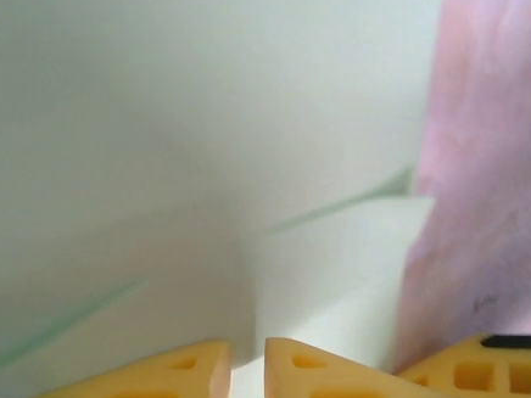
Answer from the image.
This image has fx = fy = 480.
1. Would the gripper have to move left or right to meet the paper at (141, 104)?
Left!
